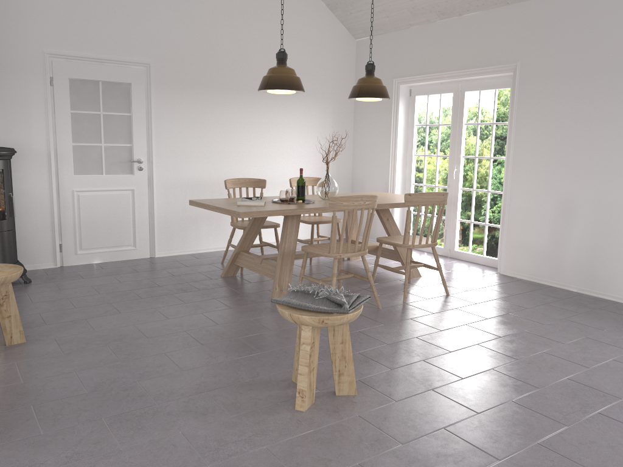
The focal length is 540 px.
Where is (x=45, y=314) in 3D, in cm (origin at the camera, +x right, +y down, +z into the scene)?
(-194, 59, 394)

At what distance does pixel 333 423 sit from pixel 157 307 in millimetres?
2119

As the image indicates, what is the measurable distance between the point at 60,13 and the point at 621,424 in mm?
5480

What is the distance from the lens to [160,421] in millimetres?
2459

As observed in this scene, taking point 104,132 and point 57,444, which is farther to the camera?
point 104,132

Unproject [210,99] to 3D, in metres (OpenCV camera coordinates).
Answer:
(-1.14, -1.51, 6.06)

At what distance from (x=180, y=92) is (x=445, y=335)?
3.90 metres

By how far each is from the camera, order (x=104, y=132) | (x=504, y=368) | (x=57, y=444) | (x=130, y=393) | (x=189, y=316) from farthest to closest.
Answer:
(x=104, y=132)
(x=189, y=316)
(x=504, y=368)
(x=130, y=393)
(x=57, y=444)

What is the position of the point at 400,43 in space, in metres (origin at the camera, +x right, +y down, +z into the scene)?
(1.06, -2.27, 6.44)

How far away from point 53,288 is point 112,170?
1.50 m

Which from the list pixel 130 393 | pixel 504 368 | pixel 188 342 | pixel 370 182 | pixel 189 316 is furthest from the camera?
pixel 370 182

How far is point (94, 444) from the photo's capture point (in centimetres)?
226

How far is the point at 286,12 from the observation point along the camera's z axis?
21.2 feet

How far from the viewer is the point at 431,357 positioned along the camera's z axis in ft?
10.7

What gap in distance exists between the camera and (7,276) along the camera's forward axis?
10.2 ft

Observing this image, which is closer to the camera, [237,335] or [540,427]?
[540,427]

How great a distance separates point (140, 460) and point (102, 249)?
3867 mm

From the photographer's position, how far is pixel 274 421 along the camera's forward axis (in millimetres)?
2475

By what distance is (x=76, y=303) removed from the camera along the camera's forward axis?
422 cm

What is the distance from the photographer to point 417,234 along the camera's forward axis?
22.1ft

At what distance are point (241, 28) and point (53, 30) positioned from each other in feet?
6.54

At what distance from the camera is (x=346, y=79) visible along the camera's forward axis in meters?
7.10
